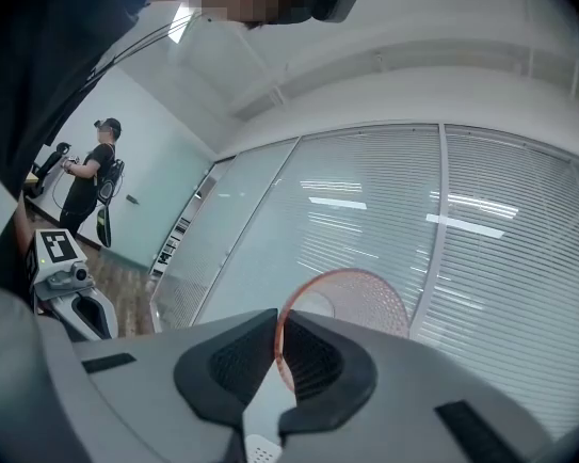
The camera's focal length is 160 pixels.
Q: I'm checking: the spot at pixel (369, 152) further than 1.5 ft from the camera?
[1] No
[2] Yes
A: [2]
Q: What is the depth separation between the spot at pixel (286, 125) and the spot at pixel (238, 120), the farther of the two?
[1] 4.3 ft
[2] 9.2 ft
A: [1]
Q: How far apart, point to point, are the spot at pixel (369, 152) and the spot at pixel (282, 198)?
[1] 3.8 ft
[2] 2.2 ft
[3] 6.8 ft
A: [2]
Q: Please compare the spot at pixel (376, 157) and the spot at pixel (282, 198) and say which is nearer to the camera.
[1] the spot at pixel (282, 198)
[2] the spot at pixel (376, 157)
A: [2]
